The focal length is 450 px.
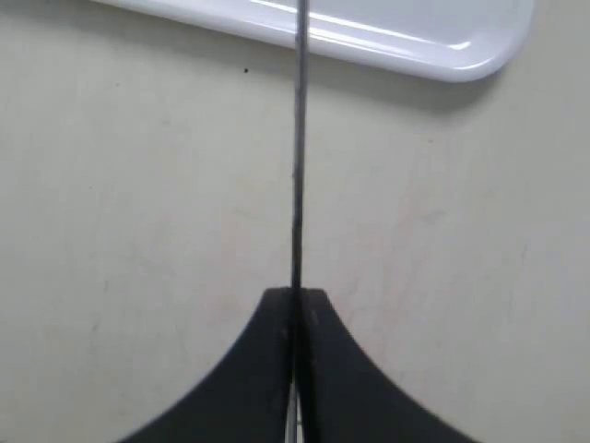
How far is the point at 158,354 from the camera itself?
0.715 ft

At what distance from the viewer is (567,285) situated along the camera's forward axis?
225mm

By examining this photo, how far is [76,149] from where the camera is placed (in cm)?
20.6

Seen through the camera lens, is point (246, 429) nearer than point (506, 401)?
Yes

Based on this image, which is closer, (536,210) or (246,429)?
(246,429)

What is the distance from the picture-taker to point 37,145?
205 mm

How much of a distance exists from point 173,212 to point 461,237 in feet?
0.450

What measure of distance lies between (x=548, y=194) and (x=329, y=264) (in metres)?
0.110

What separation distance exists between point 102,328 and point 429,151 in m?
0.174

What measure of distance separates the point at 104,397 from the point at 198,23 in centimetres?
17.8

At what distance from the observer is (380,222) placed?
0.217 metres

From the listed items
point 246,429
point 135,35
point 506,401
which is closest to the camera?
point 246,429

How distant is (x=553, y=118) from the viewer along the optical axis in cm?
21.6

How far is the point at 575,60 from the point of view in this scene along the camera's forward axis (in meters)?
0.214

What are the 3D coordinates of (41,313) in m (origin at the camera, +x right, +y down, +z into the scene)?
(-0.117, 0.052, 0.213)

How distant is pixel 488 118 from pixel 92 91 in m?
0.181

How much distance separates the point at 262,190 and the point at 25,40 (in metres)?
0.122

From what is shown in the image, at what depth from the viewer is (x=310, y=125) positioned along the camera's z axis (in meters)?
0.210

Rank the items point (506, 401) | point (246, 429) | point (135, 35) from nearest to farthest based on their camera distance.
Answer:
point (246, 429), point (135, 35), point (506, 401)

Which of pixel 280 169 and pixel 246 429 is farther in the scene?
pixel 280 169

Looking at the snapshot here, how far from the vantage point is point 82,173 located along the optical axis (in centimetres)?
20.7

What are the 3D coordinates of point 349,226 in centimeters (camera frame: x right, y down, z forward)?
(2.7, 1.2, 21.6)

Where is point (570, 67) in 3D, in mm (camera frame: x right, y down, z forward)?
(129, -62, 214)
